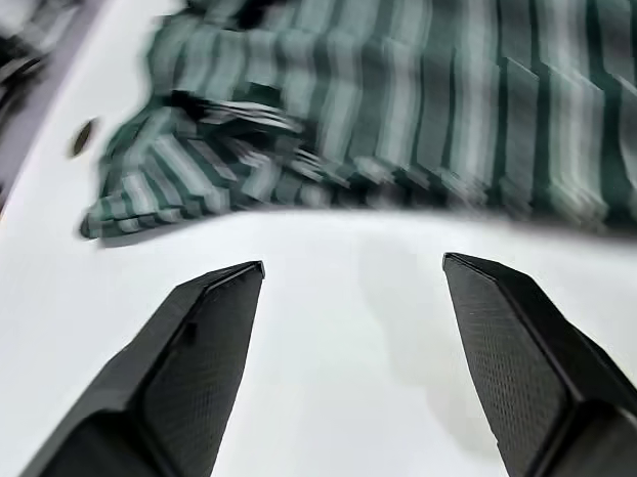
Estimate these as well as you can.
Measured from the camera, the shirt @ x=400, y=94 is 19cm away.
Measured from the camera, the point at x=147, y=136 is 30cm away.
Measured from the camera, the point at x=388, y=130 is 19cm away.
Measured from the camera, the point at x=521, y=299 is 6cm away.
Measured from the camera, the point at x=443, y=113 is 18cm away.
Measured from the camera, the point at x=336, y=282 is 18cm away.
